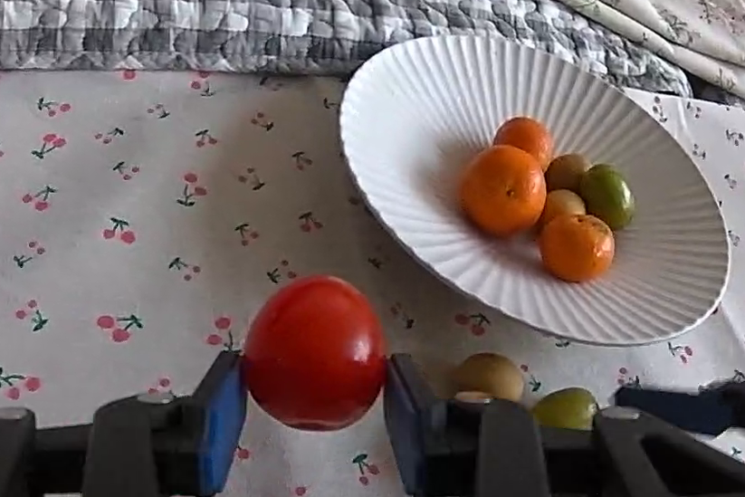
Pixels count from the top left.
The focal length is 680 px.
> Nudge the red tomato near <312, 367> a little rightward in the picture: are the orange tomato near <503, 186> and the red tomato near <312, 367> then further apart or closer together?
Closer together.
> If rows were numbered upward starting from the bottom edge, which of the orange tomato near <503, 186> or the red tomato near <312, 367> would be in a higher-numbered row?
The orange tomato.
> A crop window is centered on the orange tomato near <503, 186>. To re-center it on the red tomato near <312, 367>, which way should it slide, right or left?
Left.
